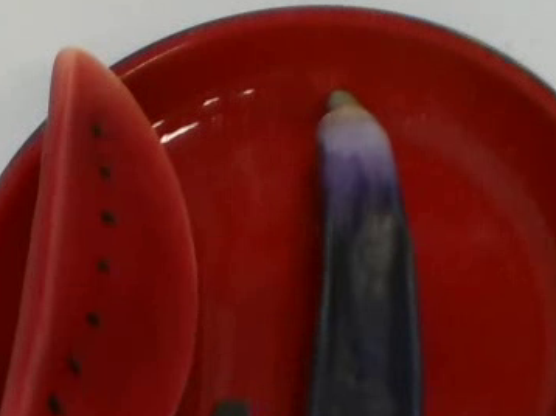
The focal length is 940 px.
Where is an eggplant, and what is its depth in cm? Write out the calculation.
Pixel: (365, 356)
Edges: (318, 332), (419, 336)
Apparent span = sqrt((419 - 318)^2 + (336 - 332)^2) = 101 px
Real span ≈ 3.3 cm
Depth = focal length * real span / apparent span = 940 * 3.3 / 101 = 30.7 cm
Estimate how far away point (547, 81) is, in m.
0.380
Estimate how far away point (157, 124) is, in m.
0.375
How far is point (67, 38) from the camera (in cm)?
42.4
